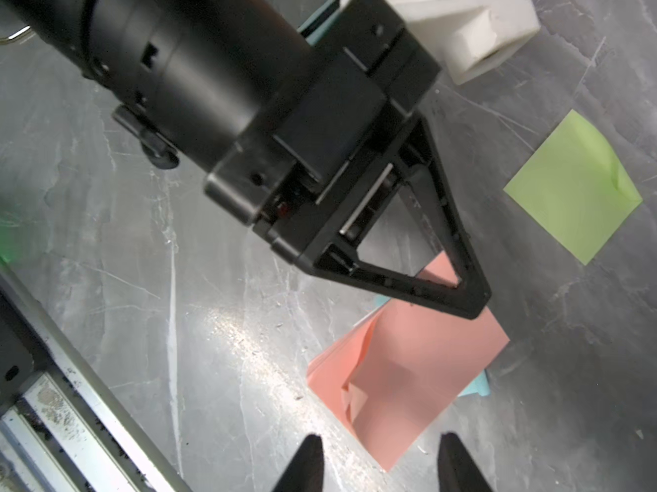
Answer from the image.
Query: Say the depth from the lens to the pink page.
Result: 13.7 cm
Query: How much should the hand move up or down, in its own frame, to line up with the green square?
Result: Up 2.8 cm
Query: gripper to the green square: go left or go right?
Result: Right
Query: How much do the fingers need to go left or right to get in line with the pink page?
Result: Right 0.9 cm
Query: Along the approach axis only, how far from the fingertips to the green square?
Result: 16.8 cm
